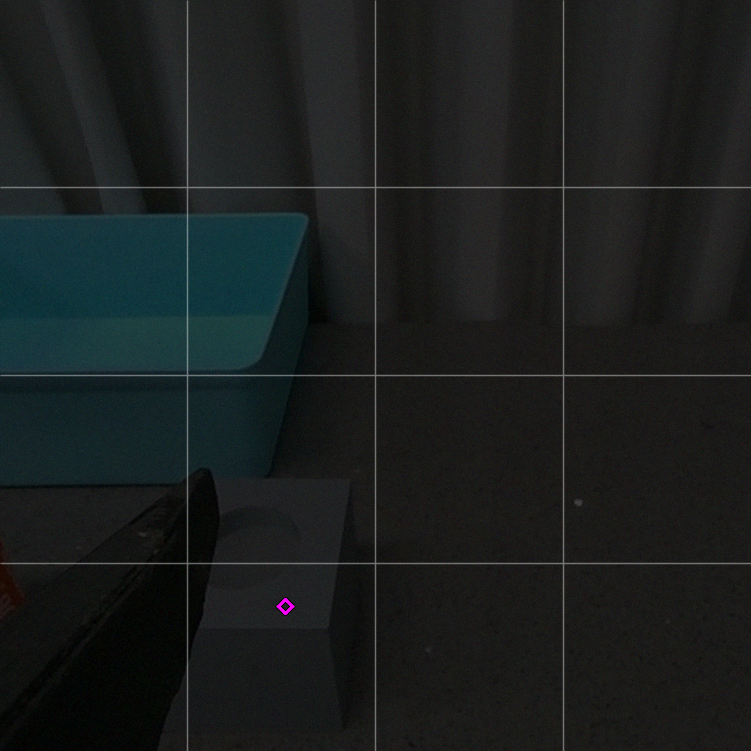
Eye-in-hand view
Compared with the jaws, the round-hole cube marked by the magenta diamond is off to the left.
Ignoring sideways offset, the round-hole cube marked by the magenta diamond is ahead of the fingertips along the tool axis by 0.128 m.
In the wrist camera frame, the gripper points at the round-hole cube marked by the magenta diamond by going down.
